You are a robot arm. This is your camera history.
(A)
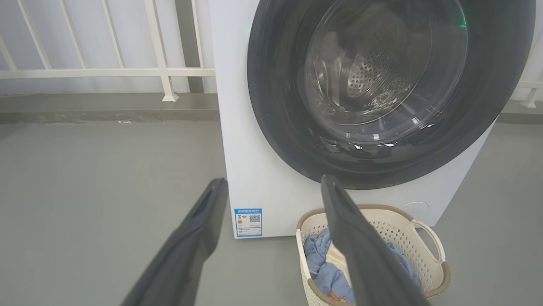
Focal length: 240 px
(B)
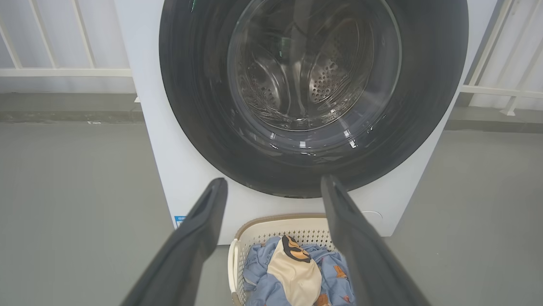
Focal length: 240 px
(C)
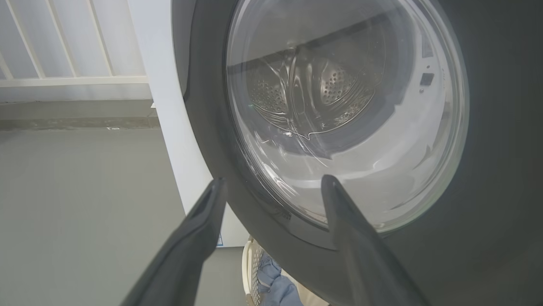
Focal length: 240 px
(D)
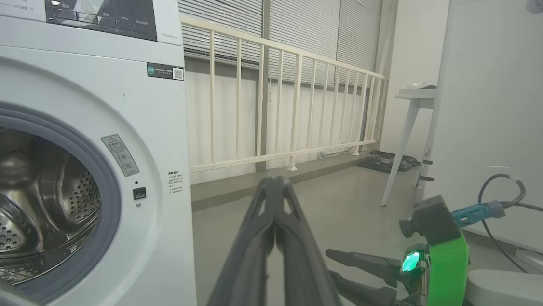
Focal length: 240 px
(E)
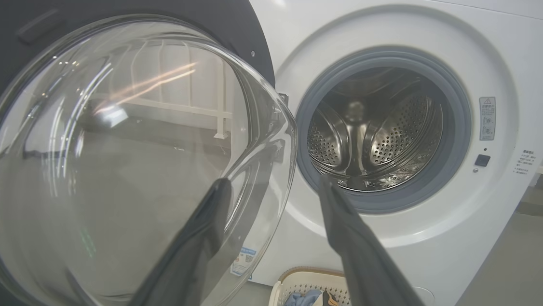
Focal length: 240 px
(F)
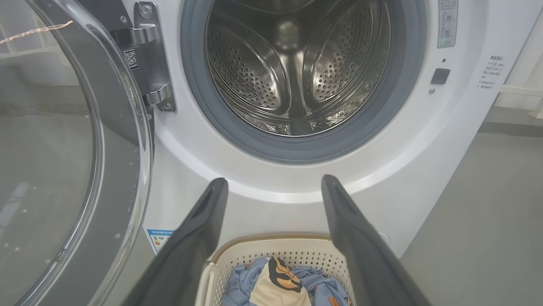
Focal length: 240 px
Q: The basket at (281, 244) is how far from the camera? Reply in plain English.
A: Around 19.7in.
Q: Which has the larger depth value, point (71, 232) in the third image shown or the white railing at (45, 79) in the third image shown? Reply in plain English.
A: The more distant is the white railing at (45, 79) in the third image shown.
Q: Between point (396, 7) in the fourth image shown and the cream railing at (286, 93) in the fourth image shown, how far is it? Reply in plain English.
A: ~61.5in
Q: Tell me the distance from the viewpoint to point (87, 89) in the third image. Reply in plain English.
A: Its depth is about 49.6in.
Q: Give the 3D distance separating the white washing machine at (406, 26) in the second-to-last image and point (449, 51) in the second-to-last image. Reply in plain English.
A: That's roughly 3.2in.
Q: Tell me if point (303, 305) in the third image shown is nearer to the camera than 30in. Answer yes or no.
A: yes
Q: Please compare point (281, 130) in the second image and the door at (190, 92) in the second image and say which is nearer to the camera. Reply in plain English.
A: The door at (190, 92) in the second image is the nearer one.
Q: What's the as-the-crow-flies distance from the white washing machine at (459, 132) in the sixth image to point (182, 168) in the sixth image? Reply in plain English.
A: Estimated: 17.3in.
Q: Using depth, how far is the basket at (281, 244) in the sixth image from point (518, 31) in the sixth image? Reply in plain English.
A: Roughly 19.7in.
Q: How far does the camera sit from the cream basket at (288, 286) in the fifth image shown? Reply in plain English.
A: About 22.4in from the camera.
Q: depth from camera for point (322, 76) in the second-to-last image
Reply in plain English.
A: Its depth is about 16.4in.
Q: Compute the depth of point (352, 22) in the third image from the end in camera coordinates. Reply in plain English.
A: Maybe 77.8in.
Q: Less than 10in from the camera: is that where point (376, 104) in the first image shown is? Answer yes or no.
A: no
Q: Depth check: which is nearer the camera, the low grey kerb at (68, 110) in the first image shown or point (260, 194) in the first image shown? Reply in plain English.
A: Point (260, 194) in the first image shown is the nearer one.
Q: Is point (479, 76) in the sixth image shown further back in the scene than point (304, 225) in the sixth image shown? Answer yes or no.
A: no
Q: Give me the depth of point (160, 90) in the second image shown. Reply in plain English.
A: It's roughly 15.8in from the lens.
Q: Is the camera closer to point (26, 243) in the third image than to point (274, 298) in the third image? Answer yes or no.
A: no
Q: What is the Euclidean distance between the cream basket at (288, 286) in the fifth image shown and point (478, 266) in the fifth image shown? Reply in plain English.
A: The distance is about 16.3in.
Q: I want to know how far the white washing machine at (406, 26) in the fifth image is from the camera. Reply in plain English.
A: Close to 14.2in.
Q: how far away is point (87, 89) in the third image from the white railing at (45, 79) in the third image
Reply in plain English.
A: Close to 6.8in.
